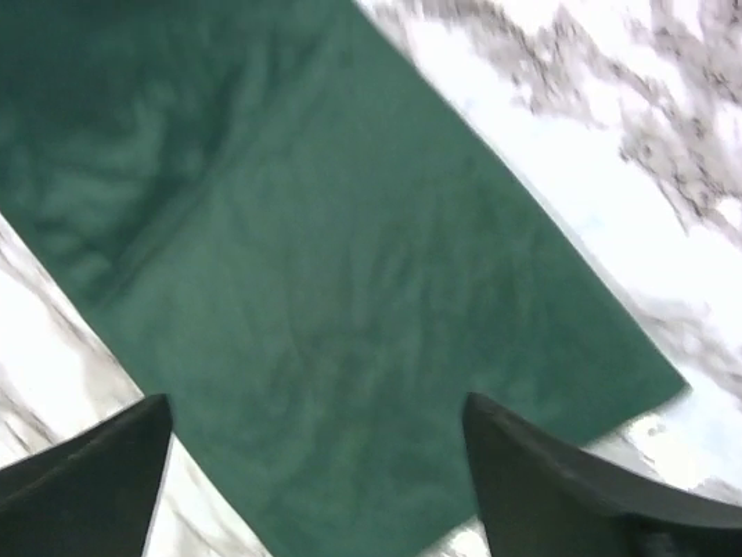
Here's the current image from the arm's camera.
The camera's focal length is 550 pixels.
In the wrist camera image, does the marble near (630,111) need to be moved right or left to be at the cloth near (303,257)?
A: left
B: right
A

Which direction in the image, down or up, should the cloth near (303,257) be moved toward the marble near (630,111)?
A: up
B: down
A

